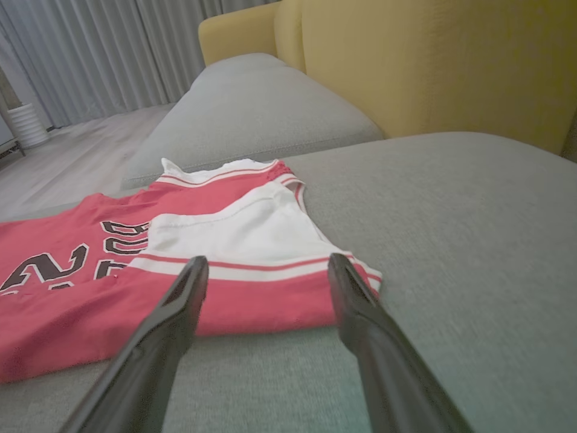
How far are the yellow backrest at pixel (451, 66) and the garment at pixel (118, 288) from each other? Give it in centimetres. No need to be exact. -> 56cm.
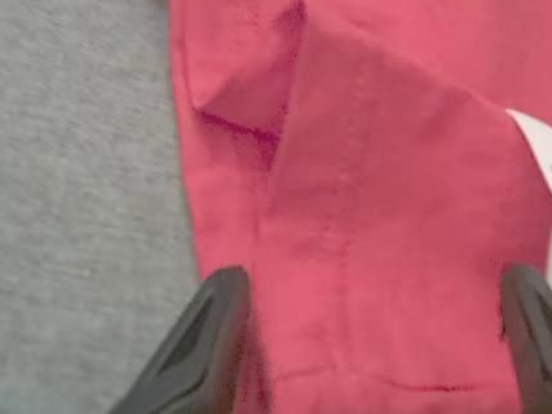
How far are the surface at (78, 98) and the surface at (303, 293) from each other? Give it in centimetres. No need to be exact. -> 6cm.
